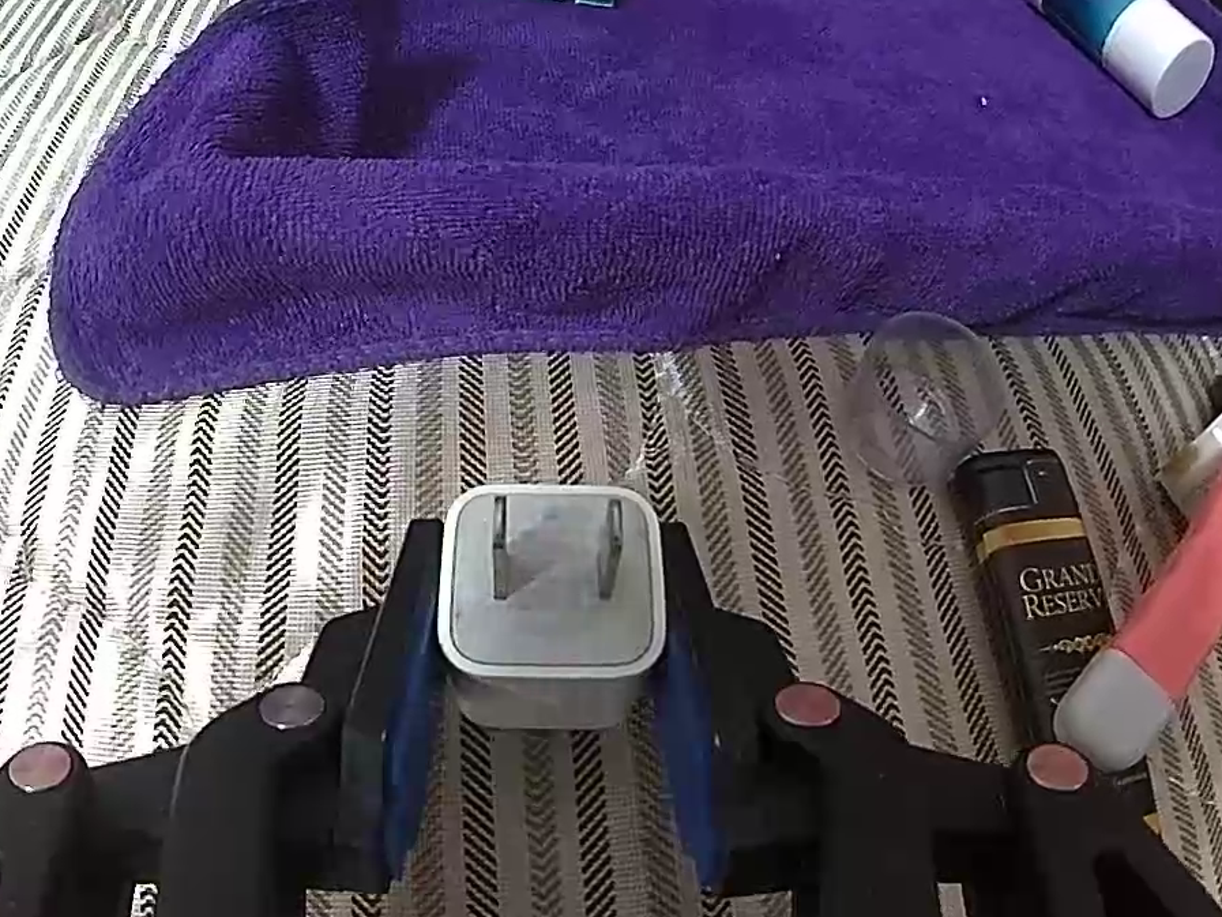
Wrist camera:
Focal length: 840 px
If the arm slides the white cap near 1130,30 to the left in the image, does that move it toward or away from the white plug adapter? Toward.
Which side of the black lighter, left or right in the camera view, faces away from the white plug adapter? Right.
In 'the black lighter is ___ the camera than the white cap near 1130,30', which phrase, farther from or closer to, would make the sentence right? Closer to.
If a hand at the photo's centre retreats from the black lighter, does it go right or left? Left.
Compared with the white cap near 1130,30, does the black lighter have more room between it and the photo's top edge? Yes.
